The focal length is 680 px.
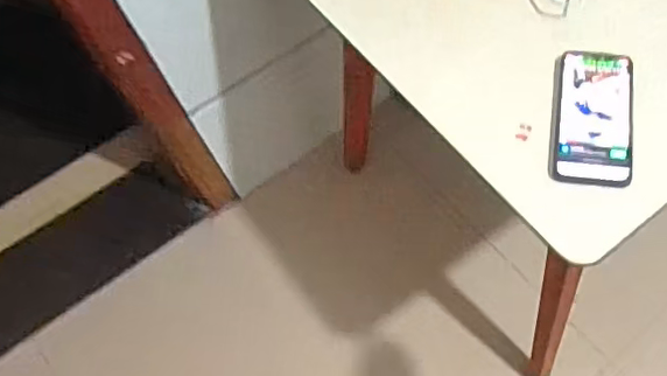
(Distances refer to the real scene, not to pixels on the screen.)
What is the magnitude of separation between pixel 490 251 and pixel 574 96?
74.7cm

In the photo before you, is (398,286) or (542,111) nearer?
(542,111)

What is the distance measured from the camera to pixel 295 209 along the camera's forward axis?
1593 mm

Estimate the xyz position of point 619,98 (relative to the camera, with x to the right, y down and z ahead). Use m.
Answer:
(0.314, -0.099, 0.703)

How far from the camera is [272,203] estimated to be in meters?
1.60

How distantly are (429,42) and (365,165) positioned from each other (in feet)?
2.42

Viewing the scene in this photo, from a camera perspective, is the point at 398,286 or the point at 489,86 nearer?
the point at 489,86

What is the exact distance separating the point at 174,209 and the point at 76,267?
8.78 inches

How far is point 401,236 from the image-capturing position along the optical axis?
153.8 cm

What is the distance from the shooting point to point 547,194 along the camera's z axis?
0.68 metres

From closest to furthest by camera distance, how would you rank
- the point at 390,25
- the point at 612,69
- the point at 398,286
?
the point at 612,69 < the point at 390,25 < the point at 398,286

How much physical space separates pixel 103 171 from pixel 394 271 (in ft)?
2.43

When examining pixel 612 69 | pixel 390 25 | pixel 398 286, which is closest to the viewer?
pixel 612 69

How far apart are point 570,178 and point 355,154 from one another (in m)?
0.88

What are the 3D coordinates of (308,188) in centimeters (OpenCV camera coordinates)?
(-4.7, 0.2, 158.2)

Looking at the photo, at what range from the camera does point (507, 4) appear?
82.3 centimetres

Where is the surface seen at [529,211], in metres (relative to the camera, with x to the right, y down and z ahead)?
(0.201, 0.024, 0.671)

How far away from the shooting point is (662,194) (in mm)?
639

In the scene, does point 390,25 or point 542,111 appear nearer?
point 542,111

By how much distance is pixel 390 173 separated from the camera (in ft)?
4.98

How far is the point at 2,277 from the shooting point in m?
1.54

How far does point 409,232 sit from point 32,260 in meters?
0.77

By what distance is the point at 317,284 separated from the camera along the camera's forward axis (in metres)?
1.60
